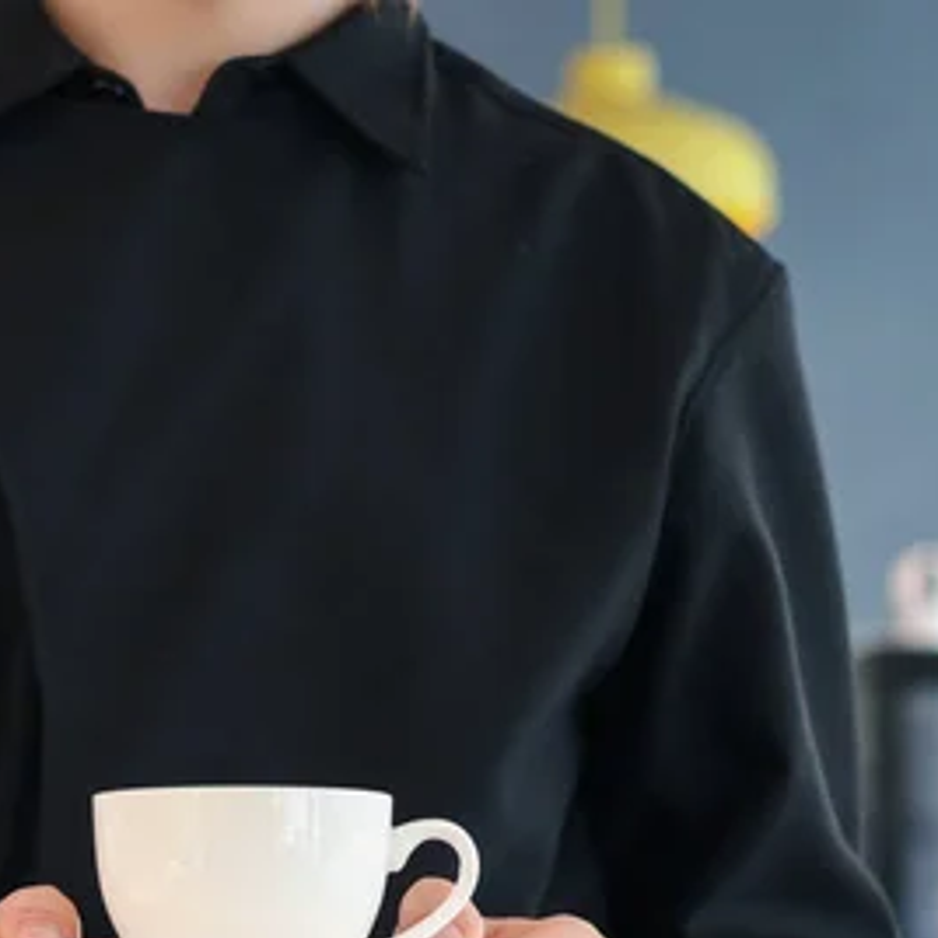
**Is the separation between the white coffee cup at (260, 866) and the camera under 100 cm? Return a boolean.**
false

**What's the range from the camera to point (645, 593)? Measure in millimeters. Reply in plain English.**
The range from the camera to point (645, 593) is 1591 mm.

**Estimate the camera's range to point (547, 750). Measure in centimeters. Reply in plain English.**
Point (547, 750) sits 154.8 cm from the camera.

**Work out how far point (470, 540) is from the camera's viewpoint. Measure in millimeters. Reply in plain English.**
The estimated depth of point (470, 540) from the camera is 1555 mm.

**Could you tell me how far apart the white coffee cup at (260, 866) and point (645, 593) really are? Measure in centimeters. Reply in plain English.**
The direct distance between the white coffee cup at (260, 866) and point (645, 593) works out to 26.7 cm.

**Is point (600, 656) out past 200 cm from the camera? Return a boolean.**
false

